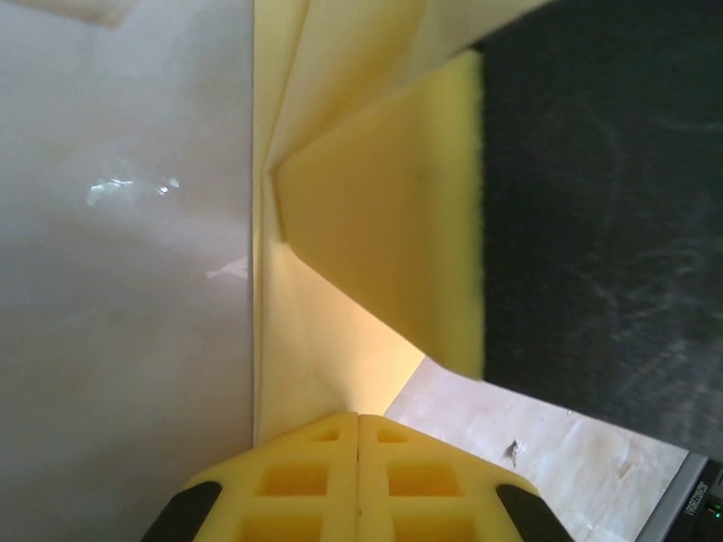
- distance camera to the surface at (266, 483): 69 mm
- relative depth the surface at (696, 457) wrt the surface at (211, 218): 273 mm
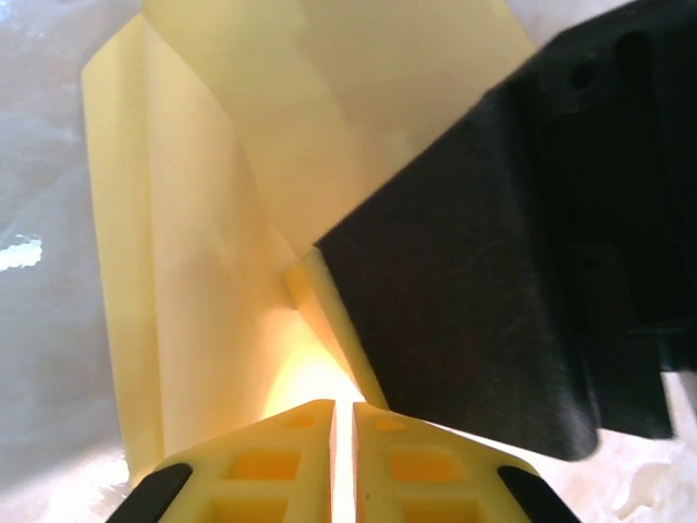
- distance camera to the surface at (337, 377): 124 mm
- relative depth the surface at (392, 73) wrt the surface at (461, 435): 44 mm
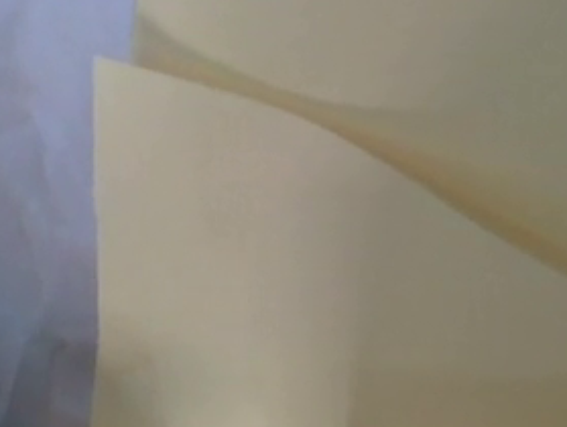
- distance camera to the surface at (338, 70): 84 mm
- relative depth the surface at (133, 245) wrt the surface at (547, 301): 34 mm
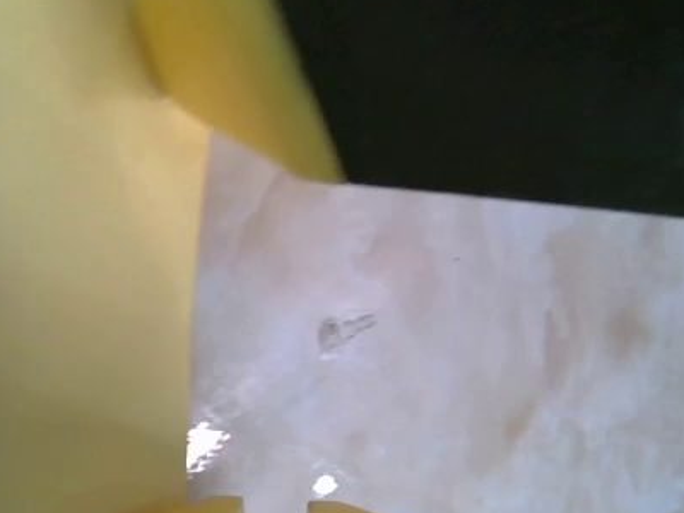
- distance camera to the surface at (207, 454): 99 mm
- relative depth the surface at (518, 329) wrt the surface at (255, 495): 56 mm
